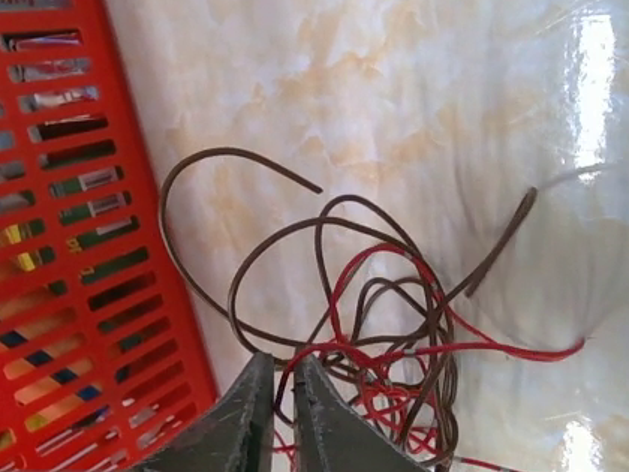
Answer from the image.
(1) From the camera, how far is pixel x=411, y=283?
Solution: 19.6 centimeters.
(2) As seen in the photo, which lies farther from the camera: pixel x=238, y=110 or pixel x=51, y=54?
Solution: Pixel x=51, y=54.
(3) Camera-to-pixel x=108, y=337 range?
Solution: 30.9 centimeters.
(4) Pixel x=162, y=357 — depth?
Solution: 33.6 centimeters.
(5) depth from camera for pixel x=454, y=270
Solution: 17.9 centimeters.
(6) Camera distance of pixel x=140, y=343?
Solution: 32.5 centimeters.
